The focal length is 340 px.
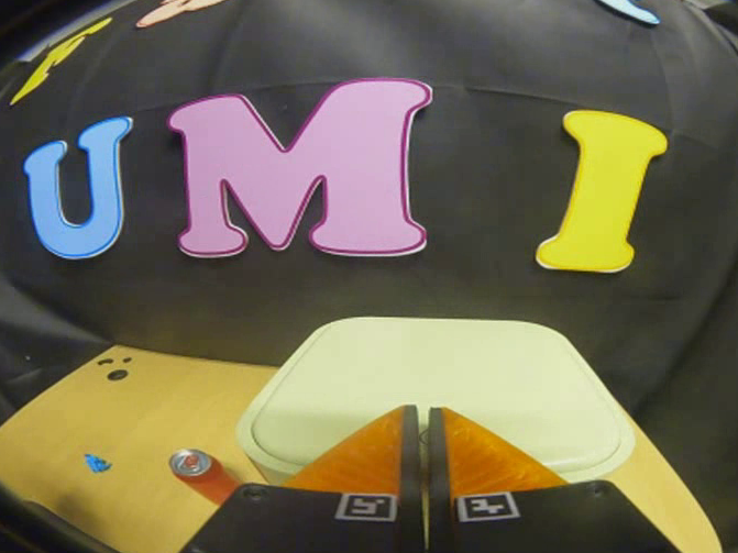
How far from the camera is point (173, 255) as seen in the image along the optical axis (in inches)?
19.63

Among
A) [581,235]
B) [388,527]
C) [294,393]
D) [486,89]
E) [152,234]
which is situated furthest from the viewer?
[152,234]

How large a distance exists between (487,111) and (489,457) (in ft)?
1.325

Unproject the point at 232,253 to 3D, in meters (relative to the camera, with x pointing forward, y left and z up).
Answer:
(0.479, 0.212, 0.044)

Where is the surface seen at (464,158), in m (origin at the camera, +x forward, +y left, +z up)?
(0.374, -0.111, 0.167)

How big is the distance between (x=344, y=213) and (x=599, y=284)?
0.396 meters

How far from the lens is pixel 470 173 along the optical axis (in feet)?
1.252

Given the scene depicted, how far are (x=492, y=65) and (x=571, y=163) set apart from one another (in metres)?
0.181

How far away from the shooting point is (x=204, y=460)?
316 millimetres

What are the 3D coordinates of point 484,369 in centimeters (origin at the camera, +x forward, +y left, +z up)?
(20.1, -7.4, -6.9)

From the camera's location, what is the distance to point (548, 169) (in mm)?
360

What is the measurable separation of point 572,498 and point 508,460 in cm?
3.5

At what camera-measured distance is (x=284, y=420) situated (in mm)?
159

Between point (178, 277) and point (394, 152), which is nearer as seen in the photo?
point (394, 152)

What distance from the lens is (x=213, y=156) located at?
1.321ft

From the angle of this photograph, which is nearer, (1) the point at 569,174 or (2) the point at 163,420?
(1) the point at 569,174

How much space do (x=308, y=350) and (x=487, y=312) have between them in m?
0.326

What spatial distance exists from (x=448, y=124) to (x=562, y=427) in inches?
14.71

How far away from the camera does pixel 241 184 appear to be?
422 mm

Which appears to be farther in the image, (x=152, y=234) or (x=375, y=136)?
(x=152, y=234)

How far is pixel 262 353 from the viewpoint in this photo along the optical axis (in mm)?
592

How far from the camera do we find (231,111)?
367 mm

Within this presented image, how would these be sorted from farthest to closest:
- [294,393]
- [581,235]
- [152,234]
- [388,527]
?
[152,234] → [581,235] → [294,393] → [388,527]
